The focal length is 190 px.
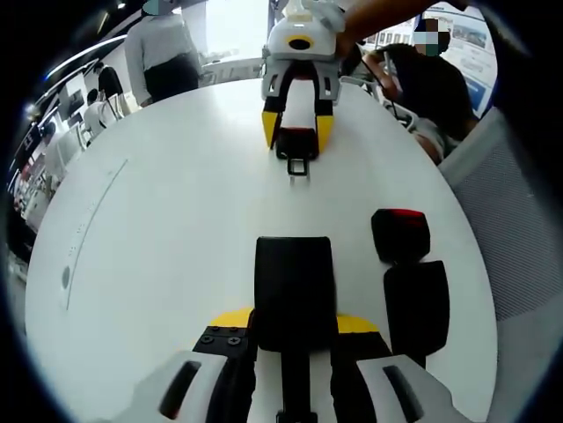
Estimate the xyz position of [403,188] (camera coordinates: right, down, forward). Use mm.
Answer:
(140, -44, 197)

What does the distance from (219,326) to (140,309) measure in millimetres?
101

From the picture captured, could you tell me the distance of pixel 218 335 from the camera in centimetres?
7.2

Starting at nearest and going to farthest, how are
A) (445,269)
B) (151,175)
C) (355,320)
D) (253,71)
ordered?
(355,320) < (445,269) < (151,175) < (253,71)

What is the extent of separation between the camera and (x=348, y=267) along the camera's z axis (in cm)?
14.1

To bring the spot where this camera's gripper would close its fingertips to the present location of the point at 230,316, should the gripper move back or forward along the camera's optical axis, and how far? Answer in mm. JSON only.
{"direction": "back", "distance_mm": 24}

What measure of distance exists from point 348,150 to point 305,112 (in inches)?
5.51

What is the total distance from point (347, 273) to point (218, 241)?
0.109 meters

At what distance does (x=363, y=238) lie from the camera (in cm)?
15.6

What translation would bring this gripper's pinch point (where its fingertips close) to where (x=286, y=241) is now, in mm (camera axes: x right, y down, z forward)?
(-6, -47, 4)

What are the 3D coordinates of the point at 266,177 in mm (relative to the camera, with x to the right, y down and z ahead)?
(-24, -50, 194)

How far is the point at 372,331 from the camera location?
0.073m

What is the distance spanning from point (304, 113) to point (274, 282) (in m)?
0.312

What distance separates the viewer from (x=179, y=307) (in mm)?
117

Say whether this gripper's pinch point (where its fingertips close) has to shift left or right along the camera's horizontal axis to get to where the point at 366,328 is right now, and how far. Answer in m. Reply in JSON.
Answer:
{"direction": "right", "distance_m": 0.035}

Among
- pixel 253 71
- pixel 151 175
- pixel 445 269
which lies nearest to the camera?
pixel 445 269

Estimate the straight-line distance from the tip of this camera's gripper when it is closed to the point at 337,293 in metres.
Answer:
0.035

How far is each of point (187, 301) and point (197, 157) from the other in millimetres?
183

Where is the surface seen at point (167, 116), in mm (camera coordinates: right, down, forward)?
(-294, -258, 322)

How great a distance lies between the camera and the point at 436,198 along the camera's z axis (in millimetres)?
192

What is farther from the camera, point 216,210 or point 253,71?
point 253,71

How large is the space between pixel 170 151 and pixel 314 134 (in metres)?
0.217

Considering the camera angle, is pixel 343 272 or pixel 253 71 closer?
pixel 343 272

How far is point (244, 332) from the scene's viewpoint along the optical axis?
77mm

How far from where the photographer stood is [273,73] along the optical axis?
0.187 metres

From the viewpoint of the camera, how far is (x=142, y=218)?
0.526 feet

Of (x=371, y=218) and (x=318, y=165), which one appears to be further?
(x=318, y=165)
